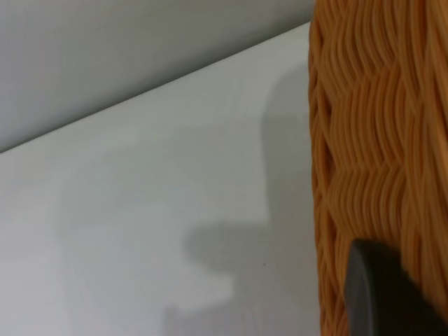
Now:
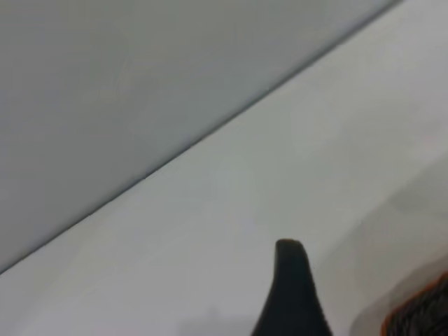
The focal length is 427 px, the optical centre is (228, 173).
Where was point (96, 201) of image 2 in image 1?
[85, 99]
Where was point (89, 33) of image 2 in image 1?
out of view
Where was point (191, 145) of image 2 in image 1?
[249, 40]
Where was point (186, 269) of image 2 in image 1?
[198, 243]
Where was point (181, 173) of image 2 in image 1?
[224, 80]
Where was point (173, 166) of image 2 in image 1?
[212, 67]
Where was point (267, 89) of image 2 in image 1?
out of view
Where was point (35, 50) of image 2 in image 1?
out of view
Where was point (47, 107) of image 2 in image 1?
out of view
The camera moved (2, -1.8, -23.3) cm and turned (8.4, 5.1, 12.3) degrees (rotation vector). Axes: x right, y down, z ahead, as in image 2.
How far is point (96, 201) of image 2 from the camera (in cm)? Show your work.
In image 1: (85, 99)
Lens distortion: small
With the camera's turn undone = (85, 99) rotated by (-8.4, -5.1, -12.3) degrees = (37, 197)
Disparity in x = 37 − 96 = -59 px
Pixels from centre = 37 − 228 = -191 px
Depth = (focal length × move right − pixels from centre × move ahead) ÷ disparity = (427 × 2 − (-191) × (-23.3)) ÷ (-59) = (854 − 4450.3) ÷ (-59) = -3596.3 ÷ (-59) = 61.0 cm
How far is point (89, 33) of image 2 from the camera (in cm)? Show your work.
In image 1: out of view, so can't triangulate
Estimated depth ≈ 40.4 cm
